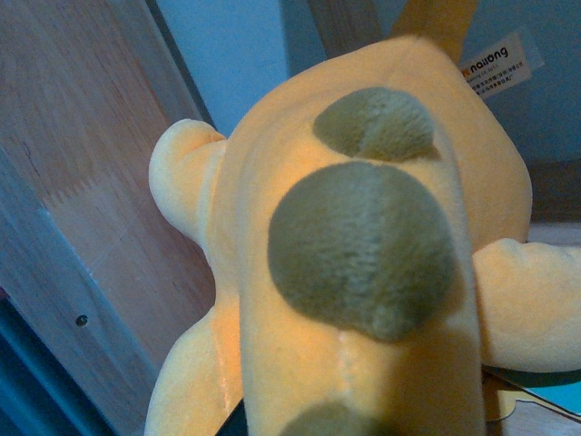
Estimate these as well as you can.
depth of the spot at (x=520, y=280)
about 0.105 m
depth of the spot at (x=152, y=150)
about 0.163 m
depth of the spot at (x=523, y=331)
about 0.103 m
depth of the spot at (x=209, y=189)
about 0.126 m
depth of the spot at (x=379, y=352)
about 0.063 m
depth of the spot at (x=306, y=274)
about 0.062 m
